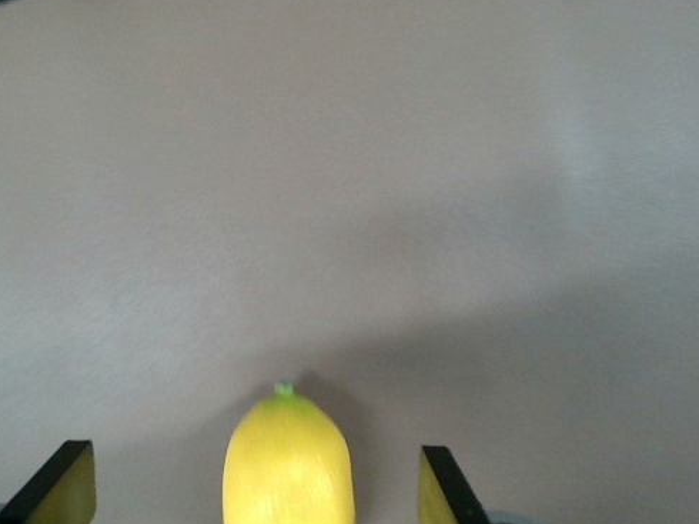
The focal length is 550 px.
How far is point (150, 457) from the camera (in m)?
0.29
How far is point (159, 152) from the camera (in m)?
0.30
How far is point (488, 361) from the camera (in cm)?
28.5
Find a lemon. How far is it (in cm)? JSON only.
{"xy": [286, 481], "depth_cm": 23.4}
